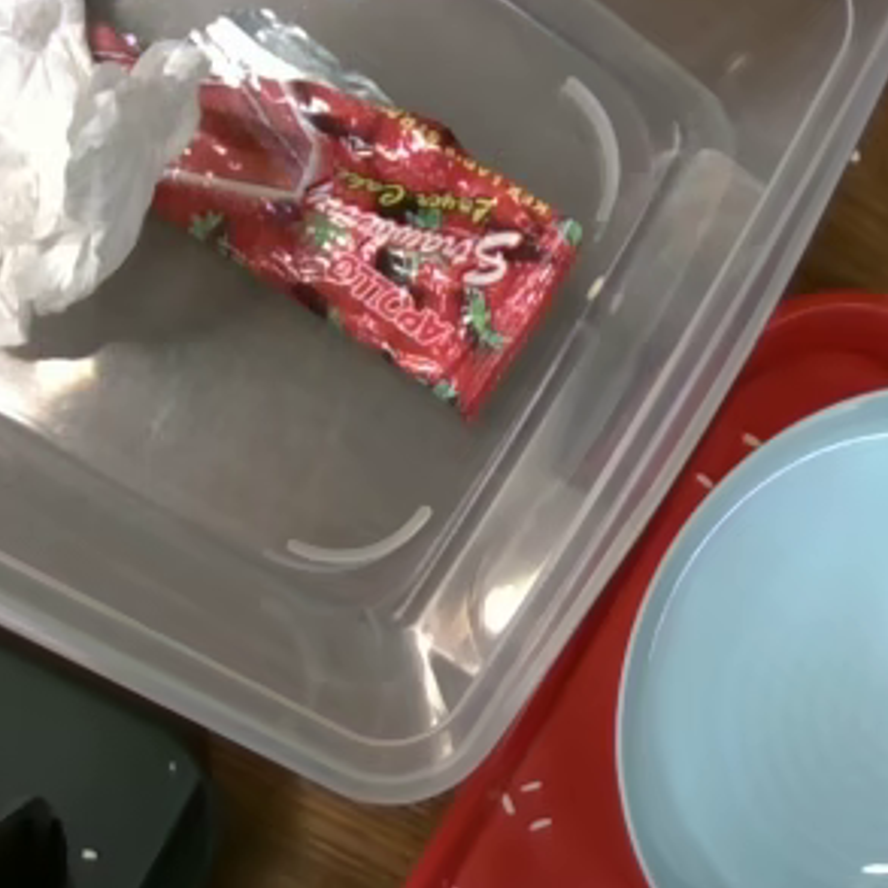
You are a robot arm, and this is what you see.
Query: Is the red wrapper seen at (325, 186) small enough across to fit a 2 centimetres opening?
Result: no
